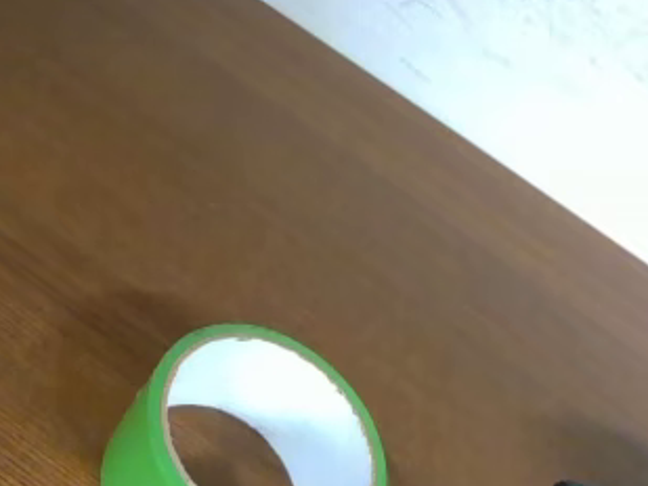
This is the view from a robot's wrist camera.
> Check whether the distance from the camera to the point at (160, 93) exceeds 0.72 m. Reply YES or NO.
NO.
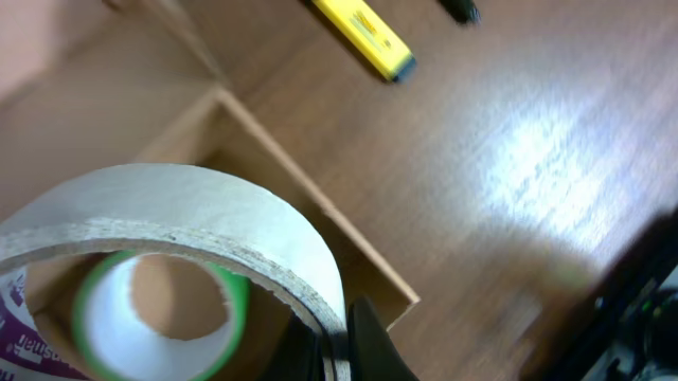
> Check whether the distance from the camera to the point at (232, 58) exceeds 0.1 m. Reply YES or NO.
YES.
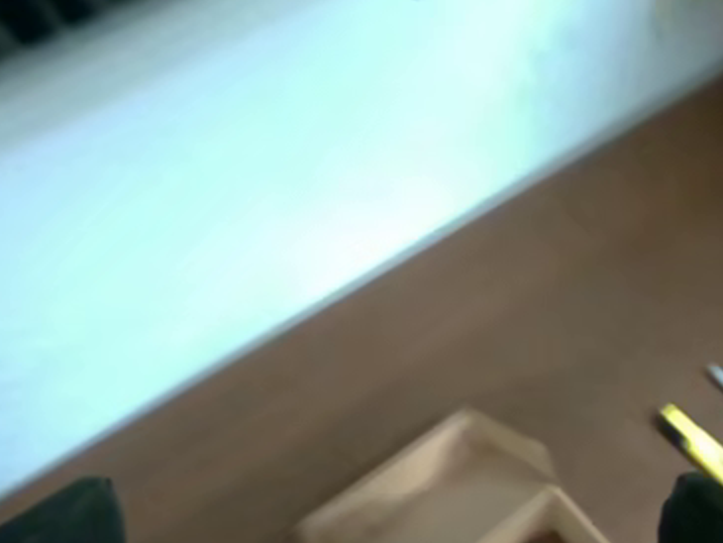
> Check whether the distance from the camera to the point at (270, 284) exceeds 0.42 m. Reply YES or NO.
YES.
